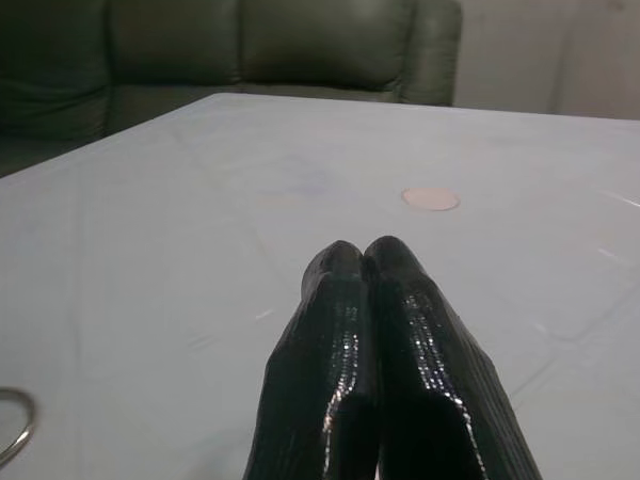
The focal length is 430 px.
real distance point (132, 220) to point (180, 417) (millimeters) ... 192
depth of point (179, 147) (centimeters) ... 47.8
